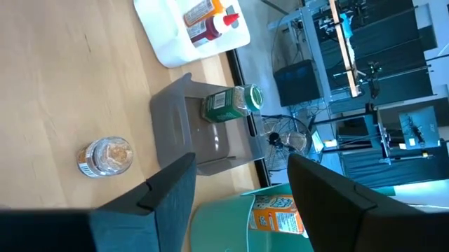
If the end effector should aim straight at the orange carton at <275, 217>, what in-plane move is needed? Answer in mm. Leave out the unit. Use signs: + is right and up. [+82, -243]
Side offset from my fingertips to the small jar at <105, 157>? Answer in mm. Leave out the unit. Use signs: + is right. -126
Along the approach axis only, how far from the fingertips to the small jar at <105, 157>? Answer in mm. Leave out the unit. 100
